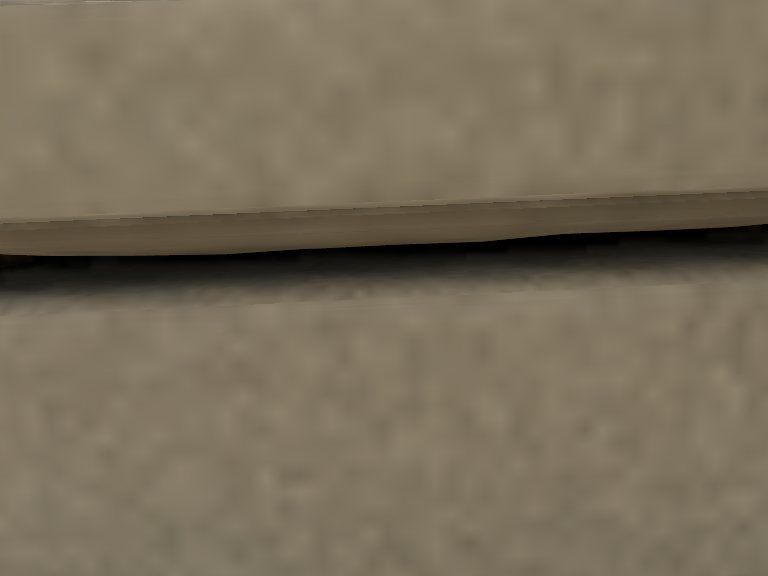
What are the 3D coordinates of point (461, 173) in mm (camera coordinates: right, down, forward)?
(28, -41, 201)

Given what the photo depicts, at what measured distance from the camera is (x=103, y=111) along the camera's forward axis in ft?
0.635

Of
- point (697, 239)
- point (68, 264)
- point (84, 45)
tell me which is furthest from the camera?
point (68, 264)

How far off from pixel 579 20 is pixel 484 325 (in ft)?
0.400

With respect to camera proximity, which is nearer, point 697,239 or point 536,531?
point 536,531

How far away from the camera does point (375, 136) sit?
0.649ft

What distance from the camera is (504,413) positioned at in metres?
0.248

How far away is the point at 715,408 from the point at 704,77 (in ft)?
0.473

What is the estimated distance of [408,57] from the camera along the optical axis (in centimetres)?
19.4

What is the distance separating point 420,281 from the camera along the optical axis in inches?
9.84

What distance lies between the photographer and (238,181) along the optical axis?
0.654ft

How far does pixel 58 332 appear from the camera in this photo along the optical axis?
23.7cm

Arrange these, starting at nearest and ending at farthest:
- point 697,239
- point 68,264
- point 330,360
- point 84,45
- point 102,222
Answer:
point 84,45, point 102,222, point 330,360, point 697,239, point 68,264

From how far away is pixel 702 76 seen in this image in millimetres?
198

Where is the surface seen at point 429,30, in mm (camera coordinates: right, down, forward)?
(16, -89, 193)

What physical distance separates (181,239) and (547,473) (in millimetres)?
192

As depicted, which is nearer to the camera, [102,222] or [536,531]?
[102,222]

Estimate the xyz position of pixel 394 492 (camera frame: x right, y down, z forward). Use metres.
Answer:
(0.005, 0.093, 0.253)

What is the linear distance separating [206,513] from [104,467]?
0.162 ft

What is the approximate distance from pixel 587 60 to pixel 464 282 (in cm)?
10.1

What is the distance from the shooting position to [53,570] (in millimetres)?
254

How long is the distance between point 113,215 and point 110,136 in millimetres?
28

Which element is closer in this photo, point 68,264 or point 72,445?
point 72,445
